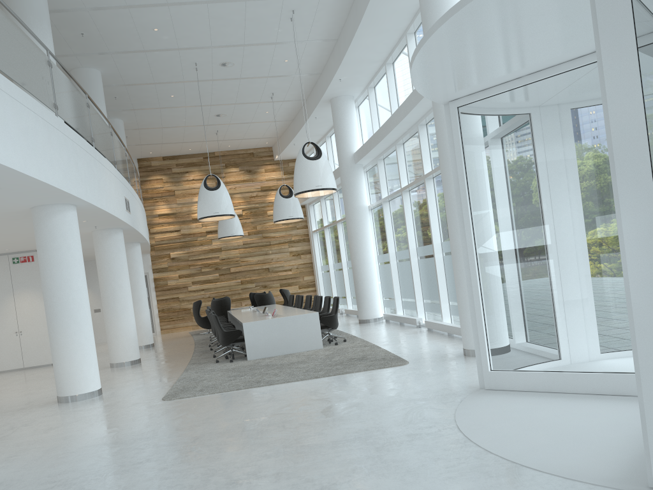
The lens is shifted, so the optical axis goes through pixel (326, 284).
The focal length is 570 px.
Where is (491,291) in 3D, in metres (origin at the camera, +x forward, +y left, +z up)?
(5.99, -1.75, -0.08)

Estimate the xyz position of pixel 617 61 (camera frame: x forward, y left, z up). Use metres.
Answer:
(3.07, -1.58, 1.21)

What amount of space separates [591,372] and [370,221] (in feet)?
36.7

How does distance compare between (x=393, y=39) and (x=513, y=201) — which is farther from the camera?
(x=393, y=39)

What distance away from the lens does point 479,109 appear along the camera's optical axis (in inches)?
231

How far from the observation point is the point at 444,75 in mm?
5172

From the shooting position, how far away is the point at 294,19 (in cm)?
1116

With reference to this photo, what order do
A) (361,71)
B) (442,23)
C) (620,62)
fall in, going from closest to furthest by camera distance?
1. (620,62)
2. (442,23)
3. (361,71)

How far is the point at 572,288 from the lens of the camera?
5.43 metres

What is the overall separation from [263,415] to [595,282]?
3.69m

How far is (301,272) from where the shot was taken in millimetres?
22474

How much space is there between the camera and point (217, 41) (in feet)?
39.8

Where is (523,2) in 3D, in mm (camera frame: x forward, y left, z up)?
(3853, -1345, 1916)

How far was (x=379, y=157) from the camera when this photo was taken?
14409mm

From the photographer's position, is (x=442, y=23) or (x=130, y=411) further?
(x=130, y=411)

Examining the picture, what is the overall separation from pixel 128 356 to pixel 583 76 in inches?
422

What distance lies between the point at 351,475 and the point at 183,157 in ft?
63.8

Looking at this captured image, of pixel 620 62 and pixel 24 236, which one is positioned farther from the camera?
pixel 24 236

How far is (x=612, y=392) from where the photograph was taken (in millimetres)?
5251

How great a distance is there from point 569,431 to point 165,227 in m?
19.2

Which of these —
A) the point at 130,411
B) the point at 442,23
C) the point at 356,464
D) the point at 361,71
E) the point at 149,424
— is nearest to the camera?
the point at 442,23

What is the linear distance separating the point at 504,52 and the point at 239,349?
28.2 feet

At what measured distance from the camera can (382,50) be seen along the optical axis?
12350 millimetres
